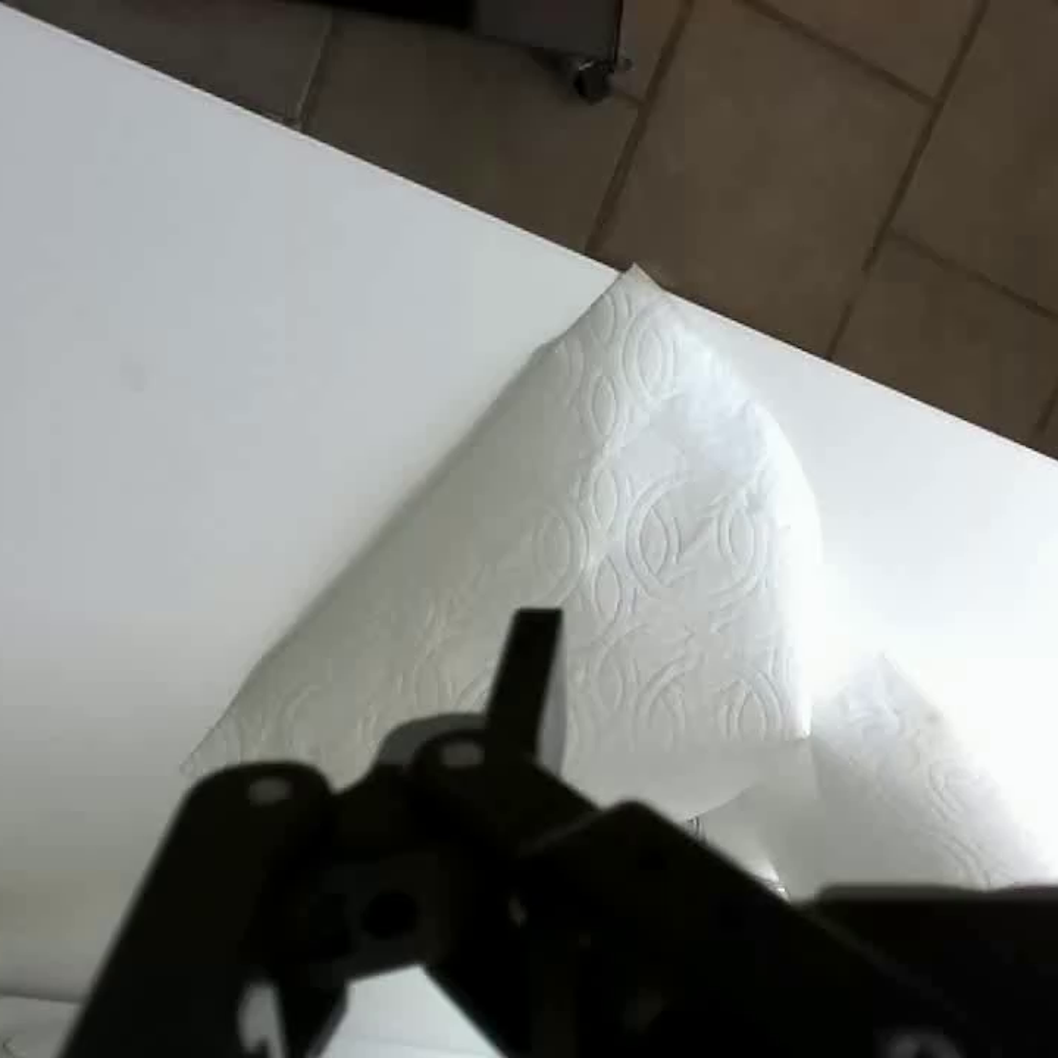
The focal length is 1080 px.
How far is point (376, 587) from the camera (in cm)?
43.4
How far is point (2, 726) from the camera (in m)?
0.420
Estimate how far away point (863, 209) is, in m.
1.175
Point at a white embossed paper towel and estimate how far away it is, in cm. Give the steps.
Position in the image: (614, 504)
Opposite edges: (404, 510), (726, 798)
Size in pixels = √((726 − 404)² + (798 − 510)²) = 432 px
Actual size ≈ 17.4 cm
Distance from the camera = focal length × actual size ÷ size in pixels = 1080 × 17.4 ÷ 432 = 43.5 cm
